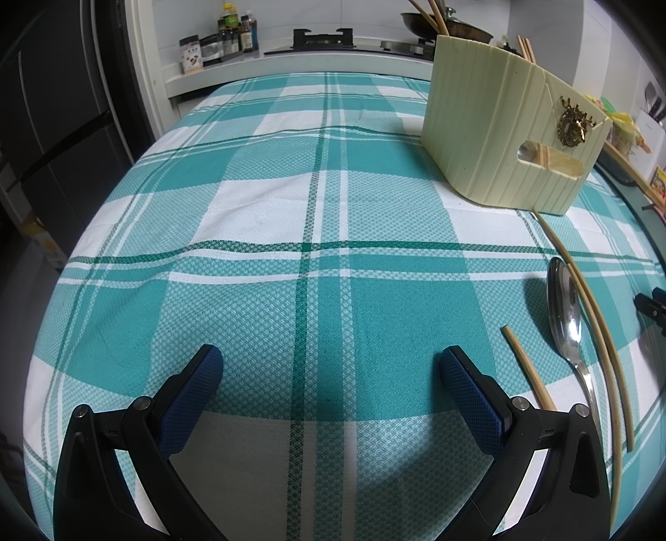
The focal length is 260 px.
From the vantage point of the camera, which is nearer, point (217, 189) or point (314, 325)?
point (314, 325)

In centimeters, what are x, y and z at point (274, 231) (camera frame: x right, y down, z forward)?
(-3.5, -2.7, 15.3)

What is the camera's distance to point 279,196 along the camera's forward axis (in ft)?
0.571

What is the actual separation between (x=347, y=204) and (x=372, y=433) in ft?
0.452

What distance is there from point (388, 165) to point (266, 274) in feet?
0.460

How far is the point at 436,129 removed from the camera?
0.194m

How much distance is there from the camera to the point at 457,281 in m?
0.133

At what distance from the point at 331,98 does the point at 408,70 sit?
0.292 m

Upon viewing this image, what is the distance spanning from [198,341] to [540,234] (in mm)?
253

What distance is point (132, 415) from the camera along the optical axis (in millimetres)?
53

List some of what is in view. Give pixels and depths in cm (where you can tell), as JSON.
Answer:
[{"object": "long bamboo chopstick", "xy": [590, 316]}, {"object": "gold stag-head ornament", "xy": [576, 123]}, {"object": "cream ribbed plastic utensil holder", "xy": [491, 124], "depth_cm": 12.4}, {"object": "shiny steel spoon", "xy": [566, 308]}]

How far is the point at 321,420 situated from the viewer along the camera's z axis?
0.305 feet

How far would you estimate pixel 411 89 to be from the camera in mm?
387

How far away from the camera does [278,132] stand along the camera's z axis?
9.56 inches

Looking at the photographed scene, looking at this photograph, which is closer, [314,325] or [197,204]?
[314,325]

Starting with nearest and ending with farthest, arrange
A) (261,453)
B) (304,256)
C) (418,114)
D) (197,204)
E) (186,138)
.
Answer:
(261,453) < (304,256) < (197,204) < (186,138) < (418,114)

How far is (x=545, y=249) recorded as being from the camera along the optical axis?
0.150m

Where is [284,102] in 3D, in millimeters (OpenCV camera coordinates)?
(-69, -258, 316)
